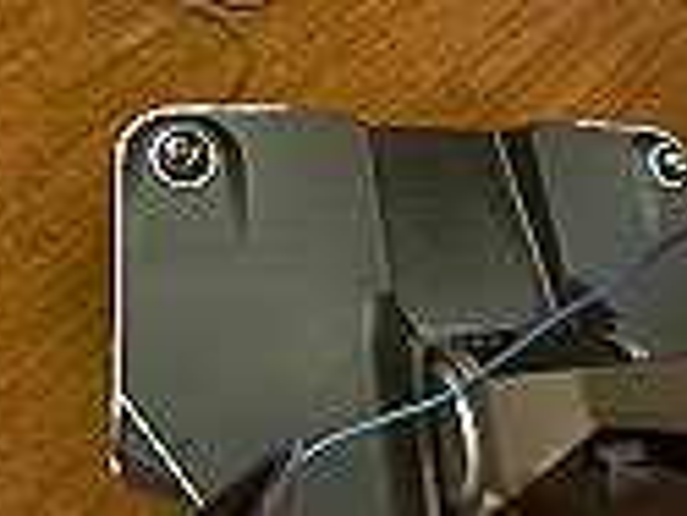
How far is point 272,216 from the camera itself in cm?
44.6

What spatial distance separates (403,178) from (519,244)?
5.75 inches

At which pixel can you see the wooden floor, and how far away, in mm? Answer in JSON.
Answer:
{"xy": [30, 277], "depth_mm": 672}

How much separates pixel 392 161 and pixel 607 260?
25.5 cm

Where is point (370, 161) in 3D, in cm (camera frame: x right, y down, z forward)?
(2.7, -9.3, 47.9)

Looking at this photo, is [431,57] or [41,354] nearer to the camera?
[41,354]

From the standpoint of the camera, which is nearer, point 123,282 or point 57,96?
point 123,282

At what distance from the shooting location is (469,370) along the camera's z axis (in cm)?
35.7

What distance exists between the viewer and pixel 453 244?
1.667 ft

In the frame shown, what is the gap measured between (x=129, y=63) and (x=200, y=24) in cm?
12.2

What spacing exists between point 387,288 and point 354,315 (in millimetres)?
39

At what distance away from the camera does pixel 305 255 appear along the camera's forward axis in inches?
17.34

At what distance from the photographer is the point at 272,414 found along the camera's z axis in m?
0.398

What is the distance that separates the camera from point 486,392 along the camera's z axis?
0.331m

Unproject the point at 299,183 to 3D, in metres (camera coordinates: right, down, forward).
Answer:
(-0.040, -0.068, 0.459)

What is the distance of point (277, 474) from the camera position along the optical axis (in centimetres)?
10.7

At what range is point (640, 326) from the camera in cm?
51.5

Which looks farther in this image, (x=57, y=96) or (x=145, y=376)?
(x=57, y=96)
